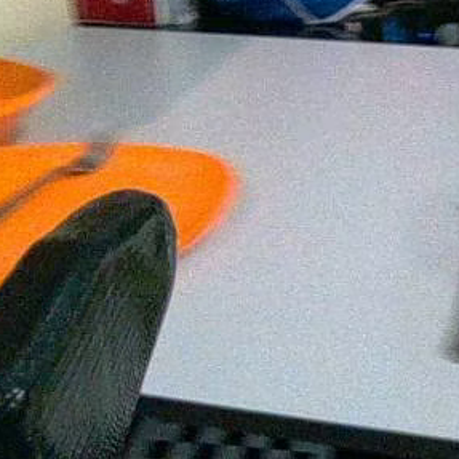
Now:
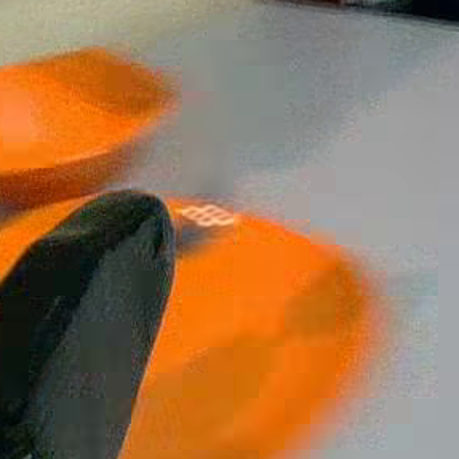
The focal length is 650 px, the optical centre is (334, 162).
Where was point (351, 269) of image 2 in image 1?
[210, 157]
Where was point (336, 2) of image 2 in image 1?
[143, 26]
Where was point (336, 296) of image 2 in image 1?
[205, 170]
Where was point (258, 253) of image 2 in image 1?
[145, 160]
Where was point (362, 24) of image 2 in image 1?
[170, 39]
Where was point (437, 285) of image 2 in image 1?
[264, 162]
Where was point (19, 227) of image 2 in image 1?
out of view
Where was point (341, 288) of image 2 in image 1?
[207, 166]
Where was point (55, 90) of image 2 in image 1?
out of view
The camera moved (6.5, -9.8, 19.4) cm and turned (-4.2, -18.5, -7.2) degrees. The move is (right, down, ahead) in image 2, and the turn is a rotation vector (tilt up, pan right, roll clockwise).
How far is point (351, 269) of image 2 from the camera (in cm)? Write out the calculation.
Match in image 1: (210, 157)
Lens distortion: small
With the camera's turn undone = (210, 157) rotated by (4.2, 18.5, 7.2) degrees = (426, 107)
Shift in y = 107 - 269 = -162 px
Pixels from centre = 107 - 162 = -55 px
Depth = (focal length · move down - pixels from centre · move ahead) / shift = (650 · (-9.8) - (-55) · 19.4) / (-162) = (-6370 - (-1067)) / (-162) = -5303 / (-162) = 32.7 cm
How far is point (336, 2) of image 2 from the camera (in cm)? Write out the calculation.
Match in image 1: (143, 26)
Lens distortion: small
With the camera's turn undone = (143, 26) rotated by (4.2, 18.5, 7.2) degrees = (377, -28)
Shift in x = 377 - 336 = 41 px
Pixels from centre = 377 - 334 = 43 px
Depth = (focal length · move right - pixels from centre · move ahead) / shift = (650 · 6.5 - 43 · 19.4) / 41 = (4225 - 834.2) / 41 = 3390.8 / 41 = 82.7 cm
